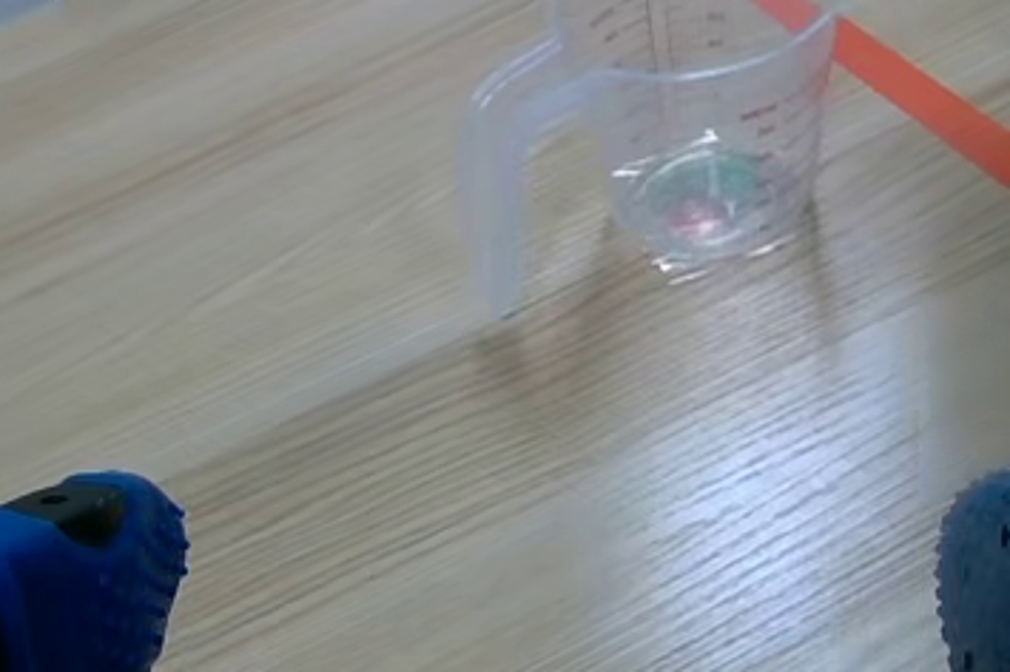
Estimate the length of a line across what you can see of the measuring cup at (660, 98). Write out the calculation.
True span ≈ 11.3 cm
Edge pixels: (468, 147), (829, 56)
Span in pixels = √((829 − 468)² + (147 − 56)²) = 372 px
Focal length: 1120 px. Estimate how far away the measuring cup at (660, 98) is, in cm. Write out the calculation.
Distance = focal length × true span ÷ span in pixels = 1120 × 11.3 ÷ 372 = 34.0 cm
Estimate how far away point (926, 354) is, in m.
0.348
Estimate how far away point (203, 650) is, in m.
0.342
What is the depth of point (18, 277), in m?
0.479
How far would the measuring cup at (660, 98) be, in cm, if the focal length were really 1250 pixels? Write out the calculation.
Distance = focal length × true span ÷ span in pixels = 1250 × 11.3 ÷ 372 = 38.0 cm
